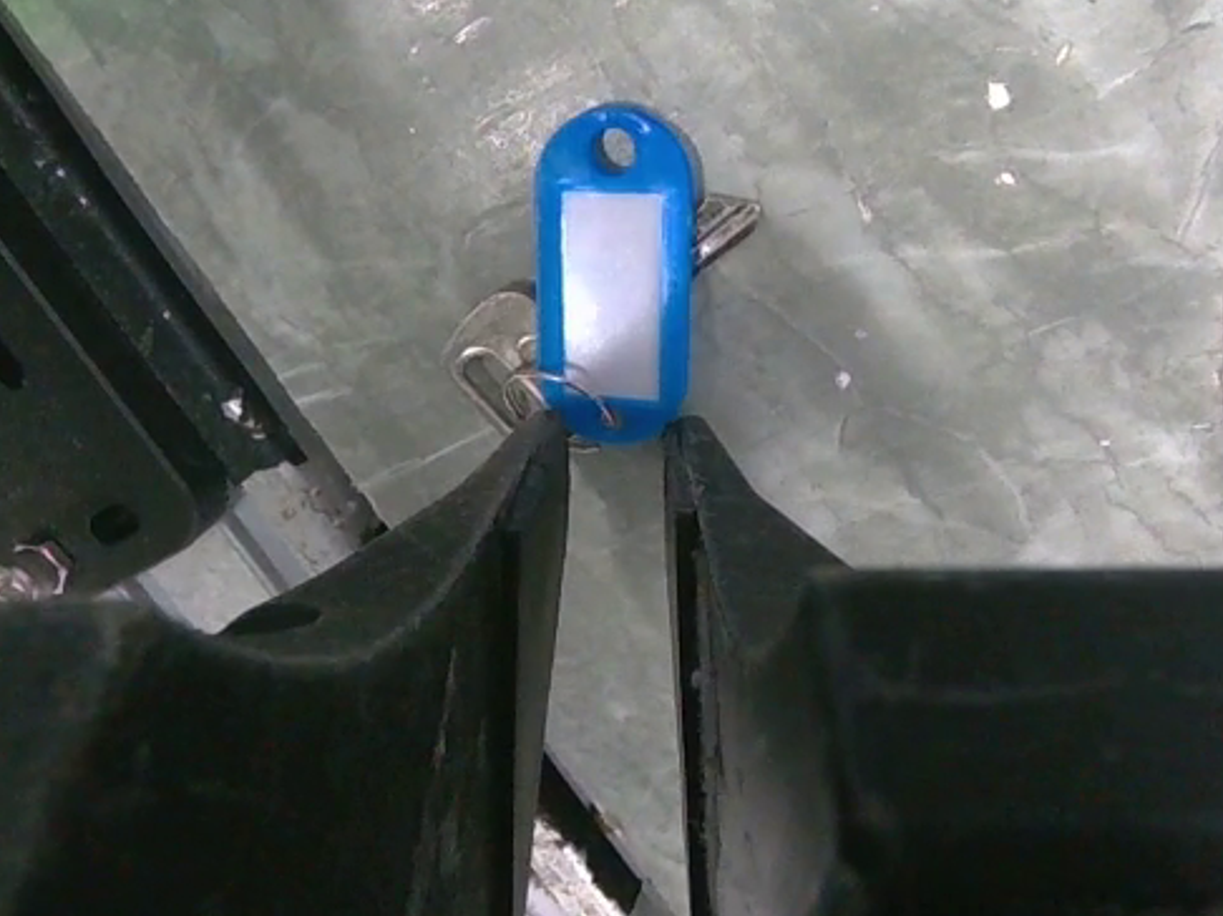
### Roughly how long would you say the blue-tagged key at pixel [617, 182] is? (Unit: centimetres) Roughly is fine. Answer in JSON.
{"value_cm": 5}

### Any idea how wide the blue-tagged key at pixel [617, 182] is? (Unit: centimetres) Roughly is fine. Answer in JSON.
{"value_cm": 2}

